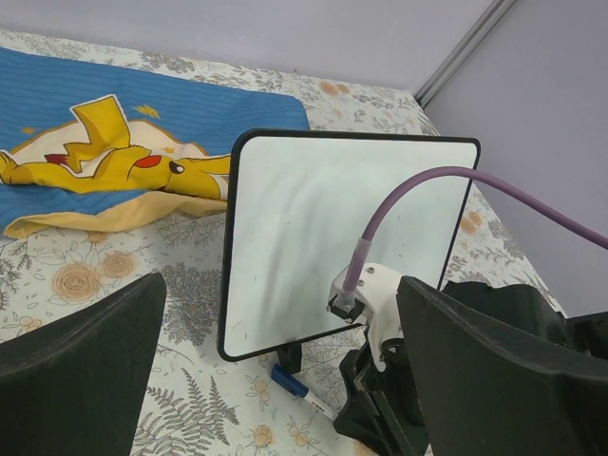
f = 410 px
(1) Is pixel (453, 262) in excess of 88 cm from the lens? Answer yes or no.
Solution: no
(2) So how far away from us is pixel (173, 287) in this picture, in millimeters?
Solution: 405 mm
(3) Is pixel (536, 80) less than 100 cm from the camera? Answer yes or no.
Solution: yes
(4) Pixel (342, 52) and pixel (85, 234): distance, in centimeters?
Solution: 57.7 cm
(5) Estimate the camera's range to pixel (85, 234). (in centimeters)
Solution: 39.3 cm
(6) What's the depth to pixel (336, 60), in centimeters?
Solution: 77.6 cm
